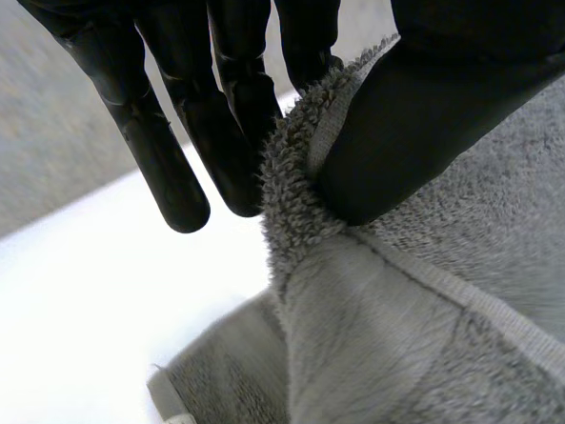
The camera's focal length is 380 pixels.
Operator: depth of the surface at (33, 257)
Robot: Approximately 0.528 m.
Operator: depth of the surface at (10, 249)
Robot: Approximately 0.573 m.
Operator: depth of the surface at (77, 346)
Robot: Approximately 0.357 m.
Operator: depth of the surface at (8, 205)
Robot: Approximately 0.605 m.
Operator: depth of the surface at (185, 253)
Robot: Approximately 0.430 m.
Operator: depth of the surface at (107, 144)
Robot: Approximately 0.652 m.
